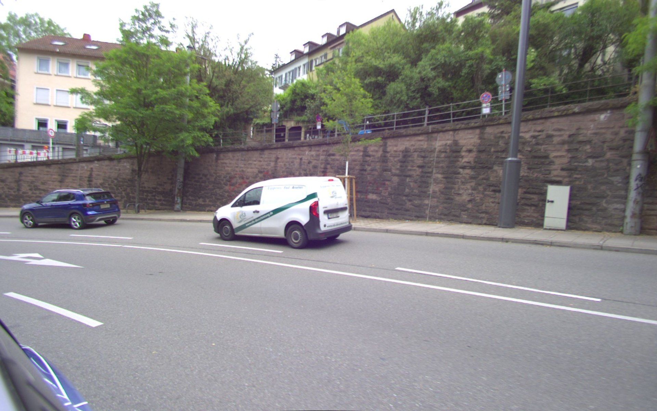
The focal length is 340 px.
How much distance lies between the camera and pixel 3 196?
22.6m

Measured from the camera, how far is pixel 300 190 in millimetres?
8661

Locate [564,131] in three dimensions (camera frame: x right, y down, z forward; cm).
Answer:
(809, -238, 1147)

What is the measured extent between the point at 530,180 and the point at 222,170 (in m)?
15.3

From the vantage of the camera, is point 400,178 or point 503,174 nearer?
point 503,174

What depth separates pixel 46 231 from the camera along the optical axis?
1376cm

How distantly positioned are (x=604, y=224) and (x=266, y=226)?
10.3 metres

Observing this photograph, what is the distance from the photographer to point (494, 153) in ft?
41.8

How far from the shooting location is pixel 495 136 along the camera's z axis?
42.2 ft

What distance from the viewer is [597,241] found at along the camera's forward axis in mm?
7886

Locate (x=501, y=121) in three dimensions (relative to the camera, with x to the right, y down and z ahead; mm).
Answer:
(6663, -3008, 12810)

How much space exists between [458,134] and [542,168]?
10.8ft

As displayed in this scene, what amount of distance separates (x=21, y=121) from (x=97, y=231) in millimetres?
30577

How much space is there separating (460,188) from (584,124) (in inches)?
171

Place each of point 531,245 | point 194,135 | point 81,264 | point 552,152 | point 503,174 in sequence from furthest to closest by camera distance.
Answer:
point 194,135 > point 503,174 > point 552,152 > point 531,245 > point 81,264

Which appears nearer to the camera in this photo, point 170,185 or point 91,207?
point 91,207

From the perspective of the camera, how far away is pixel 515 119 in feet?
37.4

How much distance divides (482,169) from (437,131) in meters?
2.47

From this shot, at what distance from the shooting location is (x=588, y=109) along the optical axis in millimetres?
11101

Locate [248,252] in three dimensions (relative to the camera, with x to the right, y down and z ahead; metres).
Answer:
(-1.85, 1.16, 8.50)

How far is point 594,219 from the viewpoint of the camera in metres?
10.6

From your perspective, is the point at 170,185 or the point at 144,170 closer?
the point at 144,170

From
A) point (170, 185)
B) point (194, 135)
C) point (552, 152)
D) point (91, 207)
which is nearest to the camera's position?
point (552, 152)
